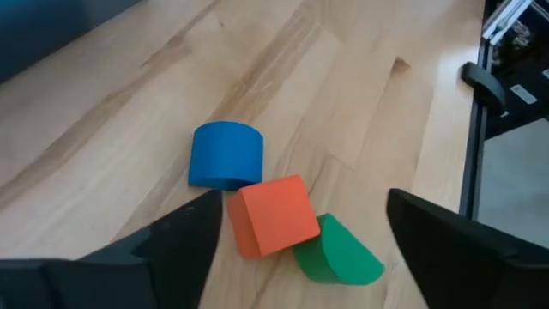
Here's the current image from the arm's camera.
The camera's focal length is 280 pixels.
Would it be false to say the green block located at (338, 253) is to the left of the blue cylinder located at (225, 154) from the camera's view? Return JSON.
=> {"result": "yes"}
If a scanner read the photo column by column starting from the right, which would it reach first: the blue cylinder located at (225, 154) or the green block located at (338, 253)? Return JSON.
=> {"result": "the green block"}
